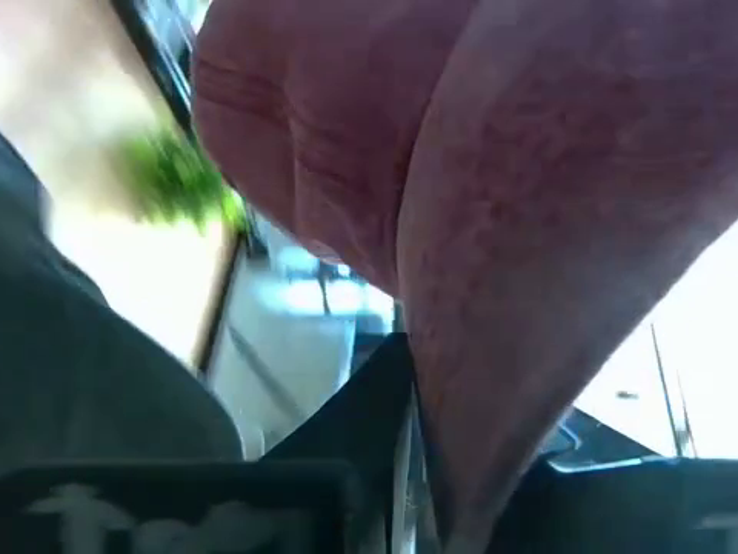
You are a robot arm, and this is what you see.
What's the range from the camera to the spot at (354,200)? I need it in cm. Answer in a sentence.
I'd estimate 12 centimetres.
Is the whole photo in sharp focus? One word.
No
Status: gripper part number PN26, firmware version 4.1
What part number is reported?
The part number is PN26.
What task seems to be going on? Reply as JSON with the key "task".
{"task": "unclear; a hand is reaching in front of the gripper camera"}
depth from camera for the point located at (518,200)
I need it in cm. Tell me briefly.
Depth: 8 centimetres.
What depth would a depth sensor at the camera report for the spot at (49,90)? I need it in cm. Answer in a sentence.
It's about 39 centimetres away.
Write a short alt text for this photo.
A blurry close-up of a hand in front of the camera, with dark gripper parts along the bottom edge.
